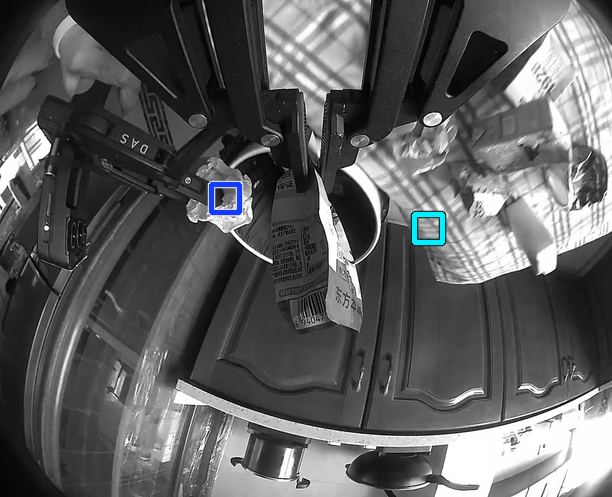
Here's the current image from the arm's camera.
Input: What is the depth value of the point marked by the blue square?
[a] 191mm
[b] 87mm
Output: [a] 191mm
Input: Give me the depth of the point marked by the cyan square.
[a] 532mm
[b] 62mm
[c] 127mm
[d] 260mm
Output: [d] 260mm
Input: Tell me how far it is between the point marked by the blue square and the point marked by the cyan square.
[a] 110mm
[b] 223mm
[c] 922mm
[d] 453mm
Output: [b] 223mm
